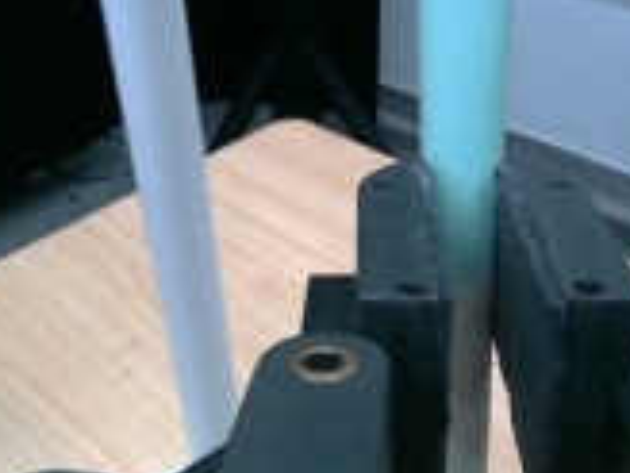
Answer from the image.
[request] camera to the surface at (28, 278) distance pls
(Unit: cm)
[reply] It's roughly 61.0 cm from the lens.
[request] distance from camera to the surface at (197, 136) (cm)?
[reply] I'd say 22.1 cm.
[request] How far apart, point to point, are the surface at (109, 271) and the surface at (28, 278) (cm)?
[reply] Just about 5.5 cm.
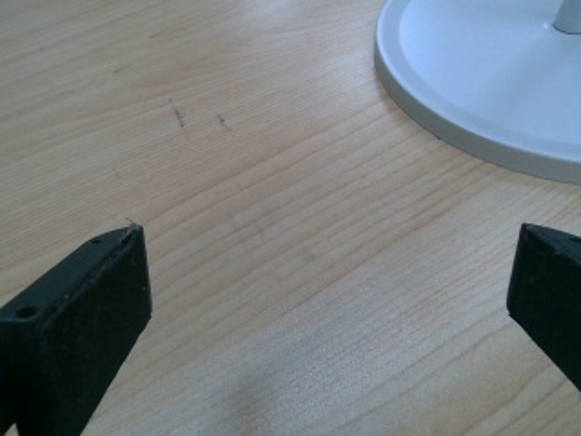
[request] camera to the surface at (320, 393) distance pls
(Unit: cm)
[reply] It's roughly 13.5 cm from the lens.
[request] distance from camera to the surface at (46, 416) (cm)?
[reply] I'd say 6.2 cm.
[request] How far apart, point to point, are the surface at (66, 104) and the surface at (126, 326) (cm)?
[reply] Just about 21.8 cm.
